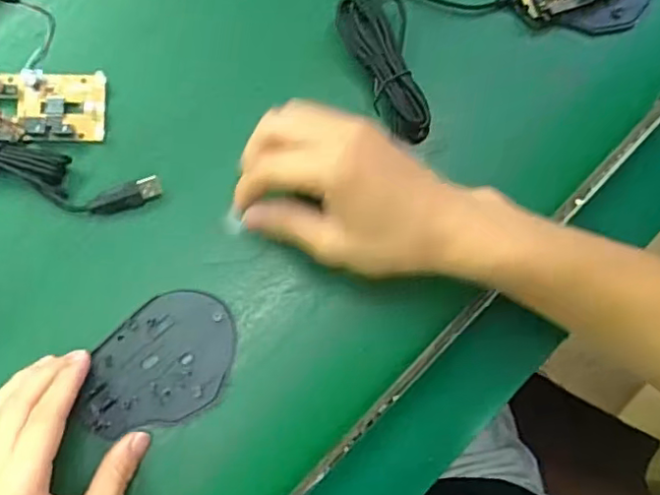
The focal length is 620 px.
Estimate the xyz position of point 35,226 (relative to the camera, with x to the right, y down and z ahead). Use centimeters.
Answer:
(-19.1, -1.4, 38.4)

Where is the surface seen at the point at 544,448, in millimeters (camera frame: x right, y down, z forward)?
(204, 194, 611)

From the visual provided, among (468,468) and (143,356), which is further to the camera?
(468,468)

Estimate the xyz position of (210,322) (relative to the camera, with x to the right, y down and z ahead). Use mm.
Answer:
(-76, 48, 386)

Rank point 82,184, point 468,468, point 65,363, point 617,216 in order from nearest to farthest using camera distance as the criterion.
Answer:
1. point 65,363
2. point 82,184
3. point 617,216
4. point 468,468

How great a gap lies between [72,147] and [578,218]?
0.34 metres

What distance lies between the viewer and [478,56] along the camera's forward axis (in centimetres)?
46.5

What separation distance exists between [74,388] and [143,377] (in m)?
0.05

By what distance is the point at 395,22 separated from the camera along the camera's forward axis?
437 millimetres

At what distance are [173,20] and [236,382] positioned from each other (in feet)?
0.83

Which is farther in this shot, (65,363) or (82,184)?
(82,184)

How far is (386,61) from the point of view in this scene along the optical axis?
42.8 centimetres

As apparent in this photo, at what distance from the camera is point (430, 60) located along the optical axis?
456 mm

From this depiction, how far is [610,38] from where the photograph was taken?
18.71 inches

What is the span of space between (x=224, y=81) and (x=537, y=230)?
0.22 m

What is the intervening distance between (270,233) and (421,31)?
0.628 ft

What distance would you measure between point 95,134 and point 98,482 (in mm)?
220

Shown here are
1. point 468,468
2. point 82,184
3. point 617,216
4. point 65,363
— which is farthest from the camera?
point 468,468

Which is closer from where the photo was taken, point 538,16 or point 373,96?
point 373,96

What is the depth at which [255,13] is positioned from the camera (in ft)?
1.44

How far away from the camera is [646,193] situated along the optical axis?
0.45m

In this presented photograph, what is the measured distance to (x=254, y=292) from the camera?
0.40m

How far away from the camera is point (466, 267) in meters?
0.35
